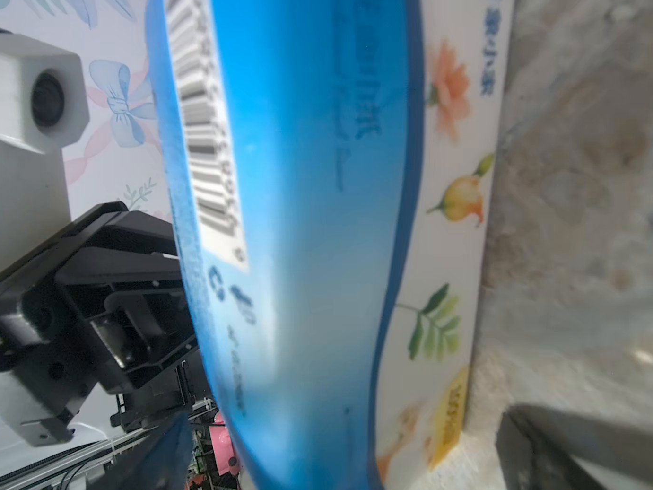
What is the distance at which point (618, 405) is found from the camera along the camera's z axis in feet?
0.218

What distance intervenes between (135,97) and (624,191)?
77.3cm

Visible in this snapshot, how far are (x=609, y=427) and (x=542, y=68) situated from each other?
79 mm

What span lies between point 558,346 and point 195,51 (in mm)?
100

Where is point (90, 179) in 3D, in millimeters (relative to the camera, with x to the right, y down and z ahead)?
(-438, -114, 637)

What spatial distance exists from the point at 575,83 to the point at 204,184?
0.081 m

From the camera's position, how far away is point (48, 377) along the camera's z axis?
14.0cm

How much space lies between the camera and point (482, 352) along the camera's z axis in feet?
0.316

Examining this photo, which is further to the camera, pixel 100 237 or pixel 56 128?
pixel 100 237

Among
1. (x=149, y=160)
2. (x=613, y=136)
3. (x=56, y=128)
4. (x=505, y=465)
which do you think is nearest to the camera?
(x=613, y=136)

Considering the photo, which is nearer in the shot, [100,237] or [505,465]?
[505,465]

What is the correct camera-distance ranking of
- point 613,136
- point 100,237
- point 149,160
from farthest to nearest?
1. point 149,160
2. point 100,237
3. point 613,136

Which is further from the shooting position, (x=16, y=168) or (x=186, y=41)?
(x=16, y=168)

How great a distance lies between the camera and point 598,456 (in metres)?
0.071

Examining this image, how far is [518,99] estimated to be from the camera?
7.3cm

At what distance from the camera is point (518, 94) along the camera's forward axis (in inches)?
2.88

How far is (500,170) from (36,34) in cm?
78.5

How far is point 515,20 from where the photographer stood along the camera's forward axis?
0.232 ft

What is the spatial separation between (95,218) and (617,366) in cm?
23.0

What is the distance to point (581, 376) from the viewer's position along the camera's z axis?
72mm

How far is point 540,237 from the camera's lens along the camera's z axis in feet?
0.244

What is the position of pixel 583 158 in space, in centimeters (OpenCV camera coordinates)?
(5.5, -1.7, 6.4)

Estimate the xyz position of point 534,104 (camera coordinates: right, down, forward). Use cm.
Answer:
(4.8, -3.0, 7.1)
